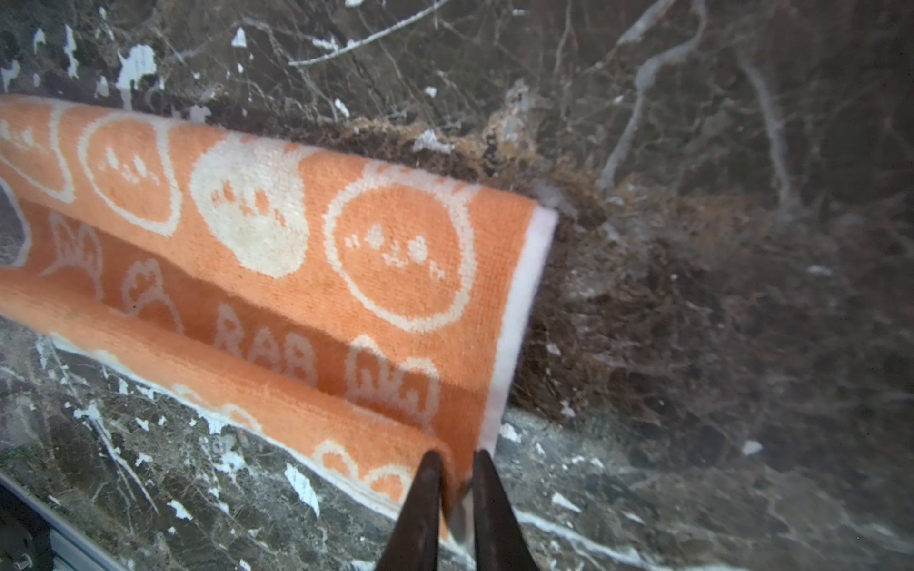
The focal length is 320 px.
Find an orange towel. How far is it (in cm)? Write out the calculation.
Position in the image: (306, 286)
Endpoints: (212, 414), (282, 141)
Span in the image = √((282 - 212)² + (414 - 141)²) = 282 px
True span ≈ 9.6 cm
Distance = focal length × true span / span in the image = 320 × 9.6 / 282 = 10.9 cm
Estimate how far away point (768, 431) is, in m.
0.093
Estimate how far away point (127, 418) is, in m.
0.198
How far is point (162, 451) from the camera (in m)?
0.193
